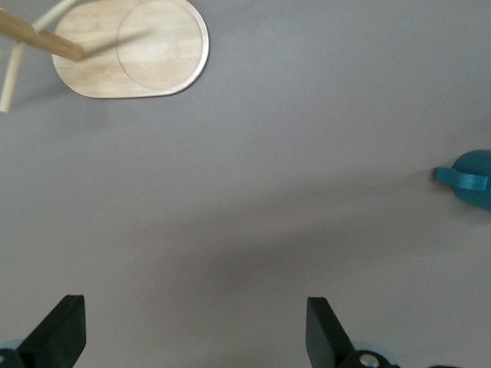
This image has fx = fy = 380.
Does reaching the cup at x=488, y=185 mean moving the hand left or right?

Right, as far as I can tell.

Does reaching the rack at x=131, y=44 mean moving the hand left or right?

Left, as far as I can tell.

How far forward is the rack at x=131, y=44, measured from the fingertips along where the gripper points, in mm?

I'd say 360 mm.

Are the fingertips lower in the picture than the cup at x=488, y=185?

Yes.

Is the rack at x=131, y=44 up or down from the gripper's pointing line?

The gripper should go up.

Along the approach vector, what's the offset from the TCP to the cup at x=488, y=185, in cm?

25.9 cm more.

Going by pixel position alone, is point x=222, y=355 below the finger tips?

Yes.

